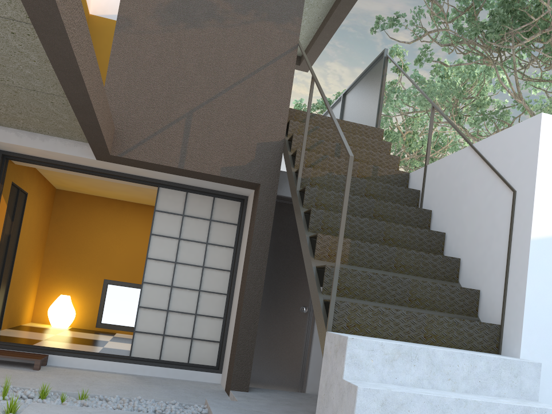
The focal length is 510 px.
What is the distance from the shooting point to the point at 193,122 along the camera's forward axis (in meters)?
4.89

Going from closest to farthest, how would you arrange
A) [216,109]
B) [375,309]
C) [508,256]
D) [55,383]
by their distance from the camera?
[375,309] < [508,256] < [55,383] < [216,109]

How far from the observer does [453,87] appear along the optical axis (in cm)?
733

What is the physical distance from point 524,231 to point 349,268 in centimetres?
109

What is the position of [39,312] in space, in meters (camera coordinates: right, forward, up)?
(-3.56, 7.46, -1.58)

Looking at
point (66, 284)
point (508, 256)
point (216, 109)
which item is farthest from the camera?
point (66, 284)

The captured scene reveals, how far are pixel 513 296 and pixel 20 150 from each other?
4.53 meters

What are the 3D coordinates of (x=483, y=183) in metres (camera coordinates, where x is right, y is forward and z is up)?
(1.48, 3.65, 0.16)

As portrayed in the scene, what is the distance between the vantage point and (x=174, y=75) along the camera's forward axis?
4.92m

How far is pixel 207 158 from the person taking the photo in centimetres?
486

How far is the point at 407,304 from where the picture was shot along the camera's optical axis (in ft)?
10.7

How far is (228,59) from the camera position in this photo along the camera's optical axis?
16.6 ft

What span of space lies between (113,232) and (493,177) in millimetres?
5979

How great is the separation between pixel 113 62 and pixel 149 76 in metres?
0.34

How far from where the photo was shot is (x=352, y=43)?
1868 cm

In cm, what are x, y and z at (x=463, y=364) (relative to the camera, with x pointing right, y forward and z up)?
(101, 265, -84)

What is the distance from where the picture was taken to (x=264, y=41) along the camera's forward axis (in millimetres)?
5189

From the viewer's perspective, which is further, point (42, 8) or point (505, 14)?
point (505, 14)

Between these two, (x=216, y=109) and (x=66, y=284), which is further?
(x=66, y=284)

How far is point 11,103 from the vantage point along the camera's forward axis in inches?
161

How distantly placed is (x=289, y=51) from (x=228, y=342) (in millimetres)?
3016

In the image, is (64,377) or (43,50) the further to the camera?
(64,377)

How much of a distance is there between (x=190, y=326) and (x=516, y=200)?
11.4ft
